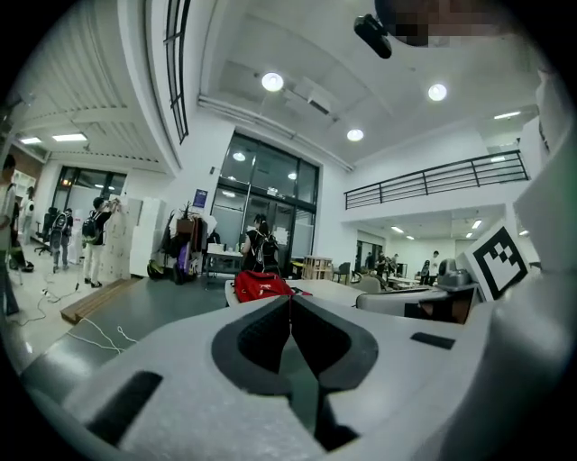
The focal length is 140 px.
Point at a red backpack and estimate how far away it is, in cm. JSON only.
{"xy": [262, 286], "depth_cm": 79.8}
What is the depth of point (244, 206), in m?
3.630
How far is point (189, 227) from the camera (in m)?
2.368
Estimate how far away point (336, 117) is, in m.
3.191
